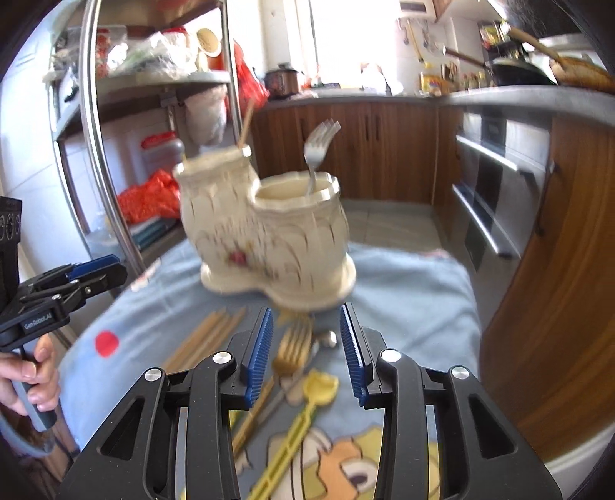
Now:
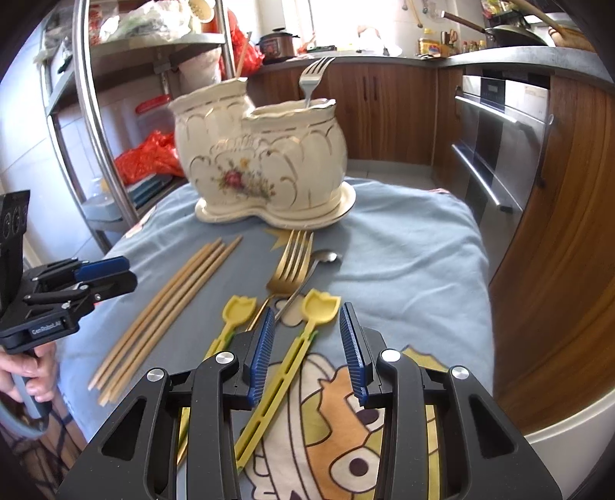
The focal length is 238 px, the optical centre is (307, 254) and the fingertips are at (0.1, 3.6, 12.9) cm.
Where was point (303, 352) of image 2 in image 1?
[304, 428]
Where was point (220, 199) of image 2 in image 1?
[225, 272]
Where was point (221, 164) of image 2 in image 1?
[227, 243]
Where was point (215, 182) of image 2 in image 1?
[221, 259]
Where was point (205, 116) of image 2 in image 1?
[210, 194]
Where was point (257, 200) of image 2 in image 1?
[261, 277]
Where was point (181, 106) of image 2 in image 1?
[187, 179]
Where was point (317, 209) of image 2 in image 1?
[319, 290]
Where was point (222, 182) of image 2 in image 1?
[227, 260]
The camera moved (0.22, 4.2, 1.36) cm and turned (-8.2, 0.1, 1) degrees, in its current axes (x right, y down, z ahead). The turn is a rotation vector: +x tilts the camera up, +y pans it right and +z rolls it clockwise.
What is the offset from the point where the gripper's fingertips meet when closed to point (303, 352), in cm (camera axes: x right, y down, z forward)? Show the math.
Match in image 1: (304, 428)
Lens distortion: too large to triangulate
Estimated depth ≈ 13.5 cm
Right of the camera ≈ -0.3 cm
Down from the camera ≈ 5.9 cm
Offset = (right, down, depth) − fingertips = (-0.3, 5.9, 13.5) − (0.1, 3.6, 12.9) = (-0.4, 2.3, 0.6) cm
If I closed now, would that point be between the fingertips? no
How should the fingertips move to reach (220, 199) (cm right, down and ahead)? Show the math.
Match in image 1: (225, 272)
Lens distortion: too large to triangulate
Estimated depth ≈ 22.5 cm
Right of the camera ≈ -8.9 cm
Down from the camera ≈ -5.5 cm
Offset = (right, down, depth) − fingertips = (-8.9, -5.5, 22.5) − (0.1, 3.6, 12.9) = (-9.0, -9.1, 9.6) cm
If I closed now, would that point be between the fingertips? no
